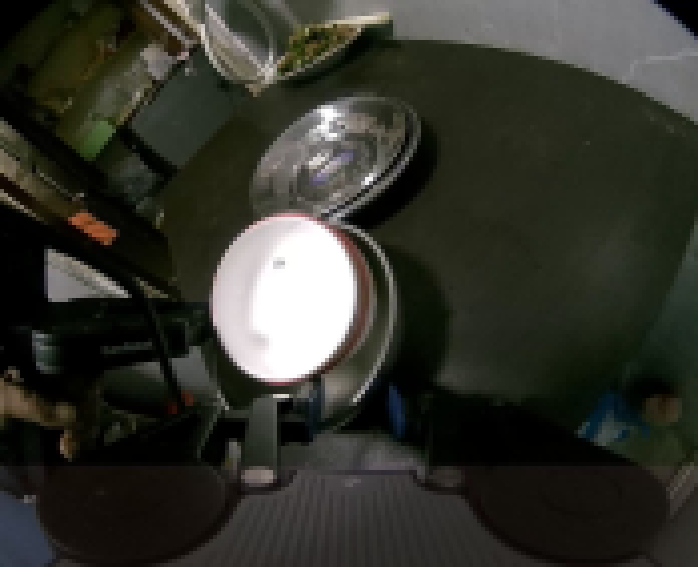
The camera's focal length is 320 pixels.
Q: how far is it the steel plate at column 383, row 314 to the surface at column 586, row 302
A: It comes to 4.7 inches.
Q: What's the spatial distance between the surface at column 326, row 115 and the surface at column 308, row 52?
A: Roughly 9.6 inches.
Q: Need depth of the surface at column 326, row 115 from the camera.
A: Depth: 11.7 inches.
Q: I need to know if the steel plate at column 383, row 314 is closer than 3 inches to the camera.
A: No
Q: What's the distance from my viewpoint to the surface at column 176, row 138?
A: It's roughly 38.9 inches from the lens.
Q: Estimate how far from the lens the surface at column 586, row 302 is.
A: 5.8 inches or so.
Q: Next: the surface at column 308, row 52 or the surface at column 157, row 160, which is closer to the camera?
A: The surface at column 308, row 52 sits closer.
